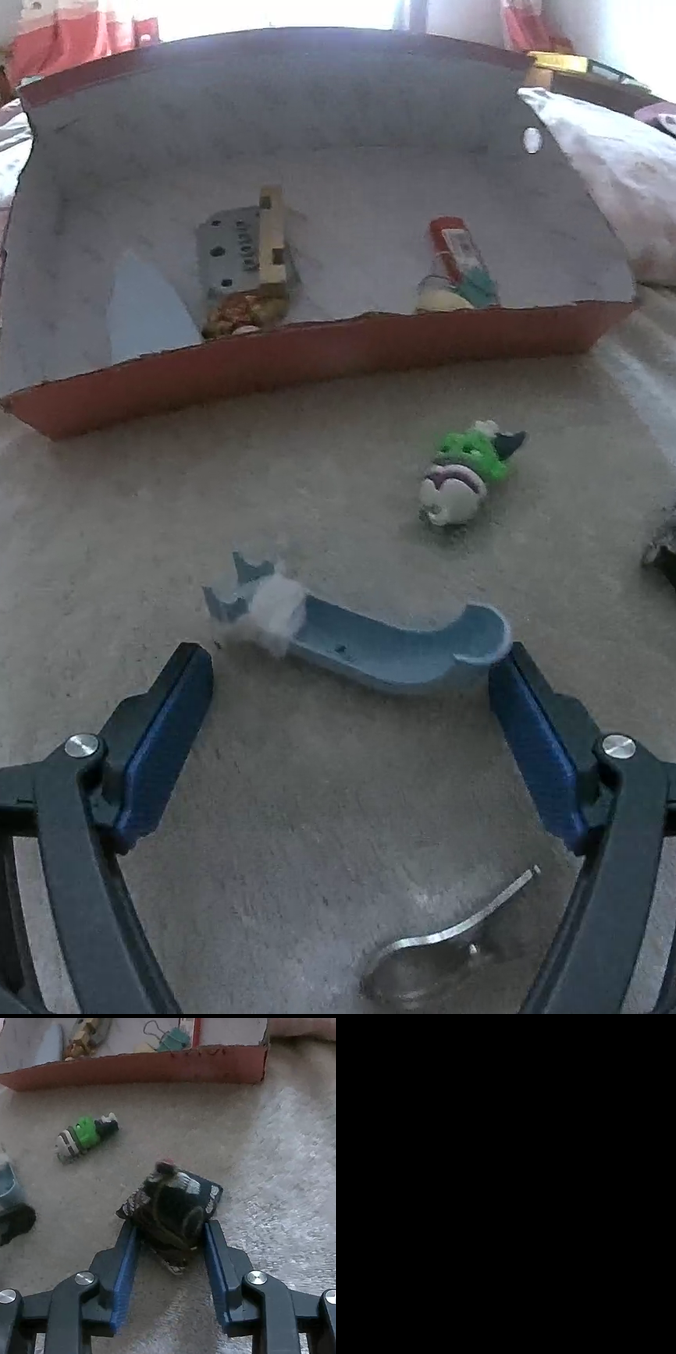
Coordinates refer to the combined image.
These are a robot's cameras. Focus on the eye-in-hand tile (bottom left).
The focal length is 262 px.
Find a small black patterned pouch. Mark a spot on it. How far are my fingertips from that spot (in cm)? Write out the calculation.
Where the fingertips would meet: at (176, 1234), depth: about 12.9 cm
Small black patterned pouch: at (174, 1206), depth: about 10.6 cm
Forward = object depth - fingertip depth = 10.6 - 12.9 = -2.3 cm
Right of the fingertips: about -0.1 cm
Down from the fingertips: about -1.8 cm
Total distance = sqrt(forward^2 + right^2 + down^2) = sqrt((-2.3)^2 + (-0.1)^2 + (-1.8)^2) = 2.9 cm
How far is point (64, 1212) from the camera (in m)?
0.149
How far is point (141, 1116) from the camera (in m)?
0.189
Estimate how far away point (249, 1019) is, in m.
0.201
